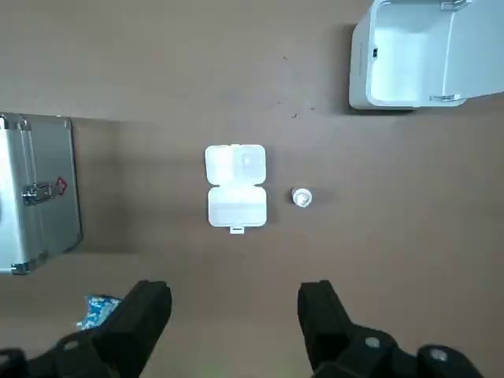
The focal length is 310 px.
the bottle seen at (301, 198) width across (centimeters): 4
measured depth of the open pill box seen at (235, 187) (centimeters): 58
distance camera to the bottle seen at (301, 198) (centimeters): 54
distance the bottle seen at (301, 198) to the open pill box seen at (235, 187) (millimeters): 126
